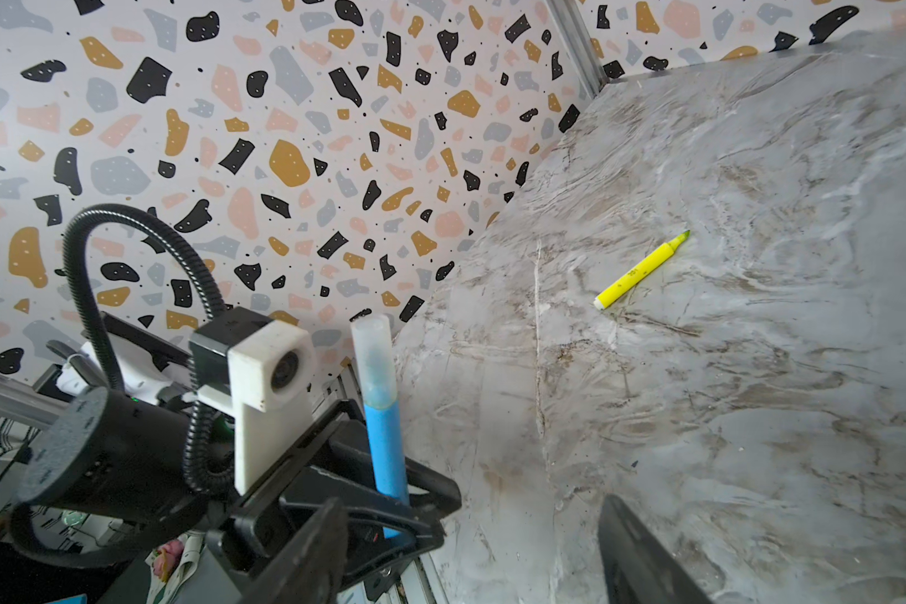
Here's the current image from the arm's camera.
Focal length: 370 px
Q1. Which has fewer pixel columns between it and the image's right edge: the yellow pen at pixel 666,249 or the pale translucent cap at pixel 371,330?
A1. the yellow pen

Q2. For a time-of-flight sensor at the lens, would the yellow pen at pixel 666,249 or the pale translucent cap at pixel 371,330 return its echo earlier? Answer the pale translucent cap at pixel 371,330 or the yellow pen at pixel 666,249.
A2. the pale translucent cap

Q3. If someone meant to list the pale translucent cap at pixel 371,330 and the yellow pen at pixel 666,249 from left to right but mistakenly went right to left, which would they name first, the pale translucent cap at pixel 371,330 or the yellow pen at pixel 666,249?
A3. the yellow pen

